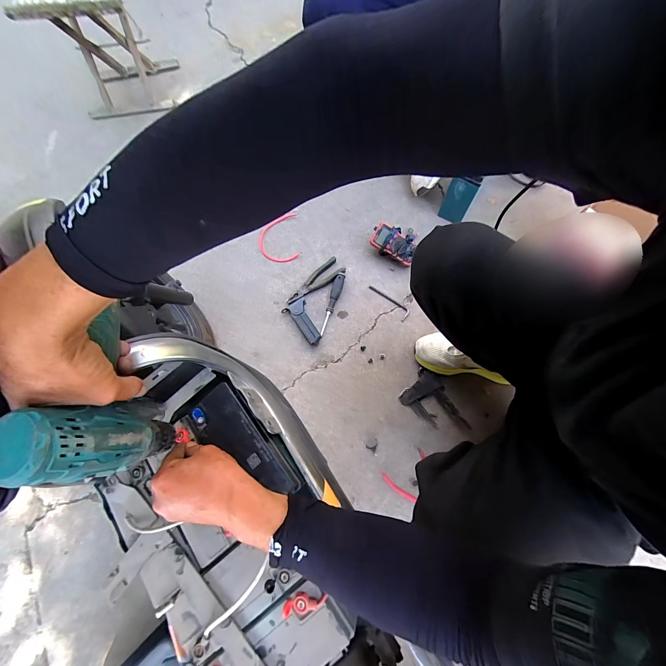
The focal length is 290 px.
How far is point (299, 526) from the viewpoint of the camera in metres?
0.270

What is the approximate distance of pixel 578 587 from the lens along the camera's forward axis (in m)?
0.190

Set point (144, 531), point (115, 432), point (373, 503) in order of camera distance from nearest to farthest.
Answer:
point (115, 432), point (144, 531), point (373, 503)

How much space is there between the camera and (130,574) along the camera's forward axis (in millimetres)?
358

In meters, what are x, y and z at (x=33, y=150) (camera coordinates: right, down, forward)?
(-0.964, -0.585, 0.923)

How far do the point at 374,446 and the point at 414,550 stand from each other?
0.422 m

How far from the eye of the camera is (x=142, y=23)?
0.952 metres

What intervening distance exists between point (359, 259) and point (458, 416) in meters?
0.507

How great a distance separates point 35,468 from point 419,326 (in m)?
0.734

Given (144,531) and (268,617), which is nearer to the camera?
(268,617)

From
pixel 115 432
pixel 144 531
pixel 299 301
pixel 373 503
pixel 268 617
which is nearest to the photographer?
pixel 115 432

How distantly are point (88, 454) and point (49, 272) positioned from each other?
0.142m

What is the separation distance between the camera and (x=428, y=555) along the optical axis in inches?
10.22

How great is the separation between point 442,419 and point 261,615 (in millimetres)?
514

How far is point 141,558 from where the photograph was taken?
36.0cm

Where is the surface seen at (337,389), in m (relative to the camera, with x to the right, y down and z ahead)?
(0.011, 0.144, 0.731)

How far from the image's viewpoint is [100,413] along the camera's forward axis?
24.2cm

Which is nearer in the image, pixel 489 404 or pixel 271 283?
pixel 489 404

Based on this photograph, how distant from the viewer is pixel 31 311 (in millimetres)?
166

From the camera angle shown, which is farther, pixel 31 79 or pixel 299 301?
pixel 31 79

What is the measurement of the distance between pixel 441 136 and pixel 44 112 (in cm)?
144.3

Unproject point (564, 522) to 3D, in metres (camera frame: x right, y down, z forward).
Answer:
(0.268, 0.220, 0.333)

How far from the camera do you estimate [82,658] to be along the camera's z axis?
1.908 ft
